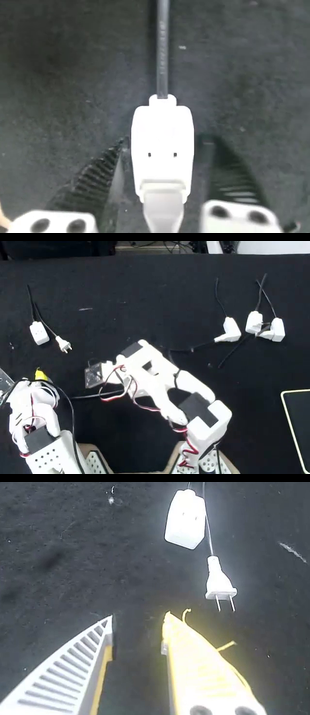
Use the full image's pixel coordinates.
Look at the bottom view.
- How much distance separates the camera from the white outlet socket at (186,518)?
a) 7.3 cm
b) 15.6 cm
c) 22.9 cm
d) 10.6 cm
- c)
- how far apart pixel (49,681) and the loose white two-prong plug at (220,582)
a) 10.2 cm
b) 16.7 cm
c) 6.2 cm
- b)
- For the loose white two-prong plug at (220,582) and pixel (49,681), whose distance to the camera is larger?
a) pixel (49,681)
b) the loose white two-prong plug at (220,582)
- b)
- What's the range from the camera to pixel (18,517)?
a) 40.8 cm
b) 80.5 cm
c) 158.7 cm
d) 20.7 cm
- d)
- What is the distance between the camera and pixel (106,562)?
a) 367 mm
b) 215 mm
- b)
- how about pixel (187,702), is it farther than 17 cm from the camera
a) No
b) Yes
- a)
